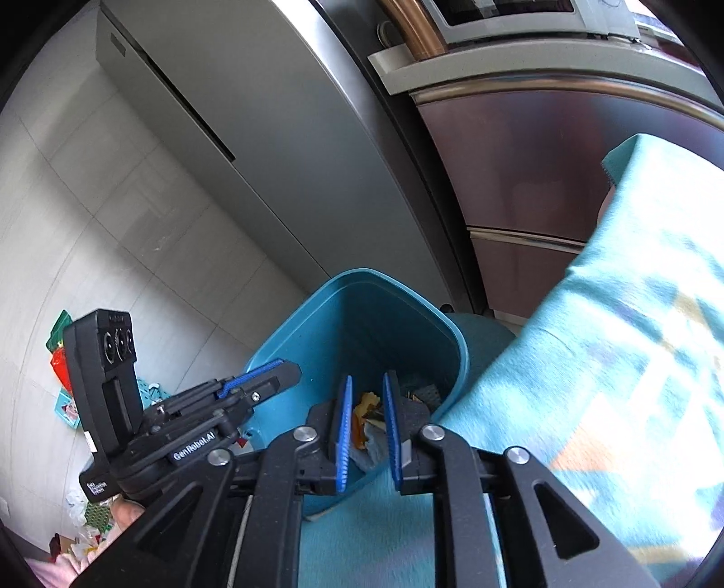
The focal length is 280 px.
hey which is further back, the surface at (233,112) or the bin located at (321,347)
In terms of distance to the camera, between the surface at (233,112) and the bin located at (321,347) the larger belongs to the surface at (233,112).
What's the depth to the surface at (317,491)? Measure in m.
Looking through the camera, the surface at (317,491) is about 0.068 m away.
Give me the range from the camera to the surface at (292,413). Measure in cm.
The surface at (292,413) lies at roughly 30.7 cm from the camera.
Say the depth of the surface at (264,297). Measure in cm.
From where the picture was taken, the surface at (264,297) is about 132.7 cm away.
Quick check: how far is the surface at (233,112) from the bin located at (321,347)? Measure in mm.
The surface at (233,112) and the bin located at (321,347) sit about 585 mm from each other.
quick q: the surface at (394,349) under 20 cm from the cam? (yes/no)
No.
